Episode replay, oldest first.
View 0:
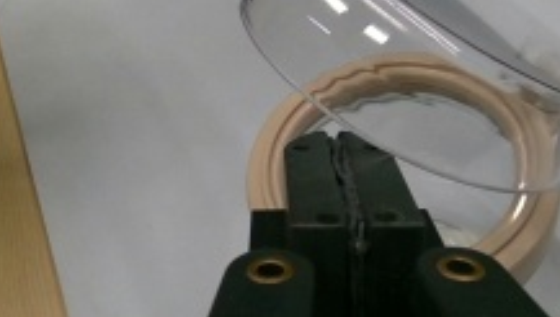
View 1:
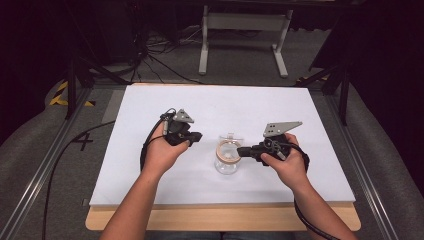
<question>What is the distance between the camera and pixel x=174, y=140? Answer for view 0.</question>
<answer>The camera is 29.7 centimeters from pixel x=174, y=140.</answer>
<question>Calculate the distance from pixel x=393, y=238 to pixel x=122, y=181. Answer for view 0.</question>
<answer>~23.3 centimeters</answer>
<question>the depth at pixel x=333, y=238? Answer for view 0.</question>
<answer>Roughly 7.6 centimeters.</answer>
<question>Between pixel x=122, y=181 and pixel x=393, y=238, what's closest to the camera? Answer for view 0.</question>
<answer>Pixel x=393, y=238, it seems.</answer>
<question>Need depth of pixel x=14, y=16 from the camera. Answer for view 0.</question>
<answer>Depth: 40.0 centimeters.</answer>
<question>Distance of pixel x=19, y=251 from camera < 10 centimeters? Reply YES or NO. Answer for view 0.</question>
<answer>NO.</answer>
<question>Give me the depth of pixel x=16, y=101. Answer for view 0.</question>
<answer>That's 34.4 centimeters.</answer>
